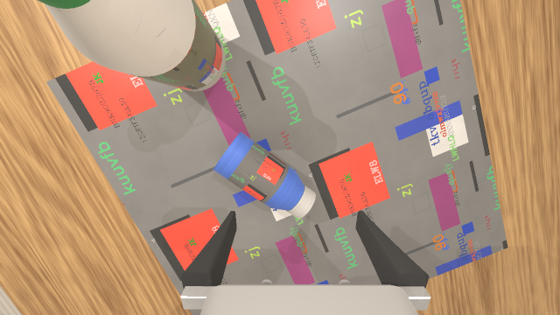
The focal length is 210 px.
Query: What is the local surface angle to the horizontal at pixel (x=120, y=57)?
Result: ~60°
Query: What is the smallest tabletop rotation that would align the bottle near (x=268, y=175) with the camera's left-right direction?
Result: ~37°
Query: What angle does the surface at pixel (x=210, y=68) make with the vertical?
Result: ~0°
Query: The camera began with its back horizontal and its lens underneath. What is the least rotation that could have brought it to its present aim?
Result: ~12°
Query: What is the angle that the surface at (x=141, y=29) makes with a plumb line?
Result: ~30°
